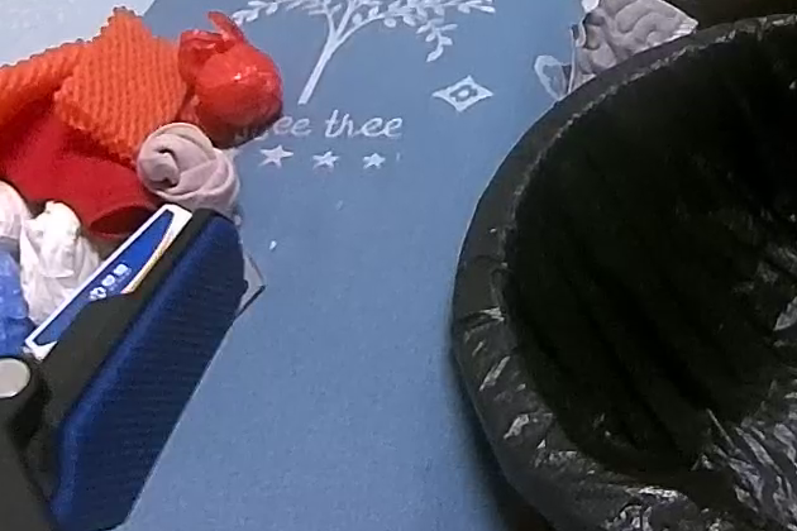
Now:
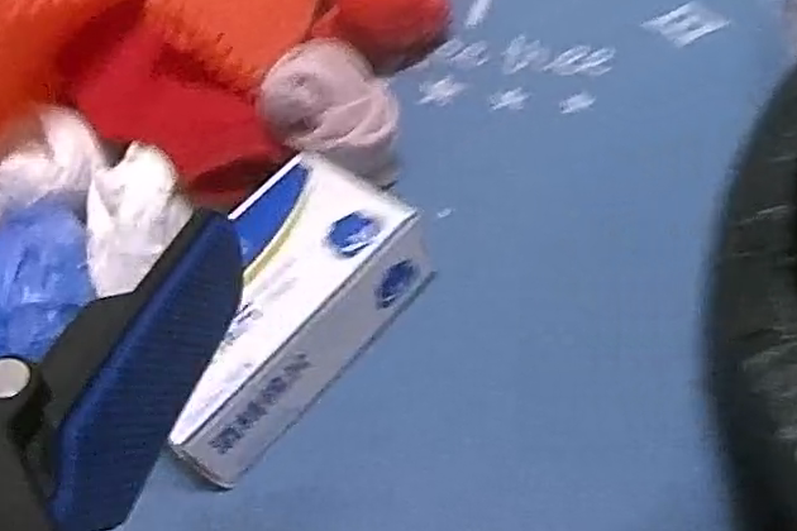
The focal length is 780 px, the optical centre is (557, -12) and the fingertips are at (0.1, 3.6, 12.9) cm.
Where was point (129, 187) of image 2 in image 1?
[47, 232]
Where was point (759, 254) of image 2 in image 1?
[484, 264]
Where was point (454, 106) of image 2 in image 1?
[284, 166]
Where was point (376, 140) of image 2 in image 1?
[219, 193]
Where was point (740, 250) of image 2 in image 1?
[472, 262]
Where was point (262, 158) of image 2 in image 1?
[140, 208]
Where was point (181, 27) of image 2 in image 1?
[80, 114]
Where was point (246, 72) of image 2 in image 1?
[128, 146]
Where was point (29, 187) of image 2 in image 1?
out of view
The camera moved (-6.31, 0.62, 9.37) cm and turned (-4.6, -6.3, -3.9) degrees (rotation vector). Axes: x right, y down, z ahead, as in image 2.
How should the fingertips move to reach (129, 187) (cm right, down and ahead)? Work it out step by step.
Same point in image 1: (47, 232)
Lens distortion: too large to triangulate
Estimated depth ≈ 21.1 cm
Right of the camera ≈ -13.4 cm
Down from the camera ≈ 6.2 cm
From the fingertips = (right, down, depth) - fingertips = (-13.4, 6.2, 21.1) - (0.1, 3.6, 12.9) = (-13.5, 2.6, 8.2) cm
Would closing now pinch that exact spot? no
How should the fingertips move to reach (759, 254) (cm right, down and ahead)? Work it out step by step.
Same point in image 1: (484, 264)
Lens distortion: too large to triangulate
Estimated depth ≈ 21.5 cm
Right of the camera ≈ 6.0 cm
Down from the camera ≈ 7.9 cm
From the fingertips = (right, down, depth) - fingertips = (6.0, 7.9, 21.5) - (0.1, 3.6, 12.9) = (5.9, 4.3, 8.6) cm
Would closing now pinch that exact spot? no
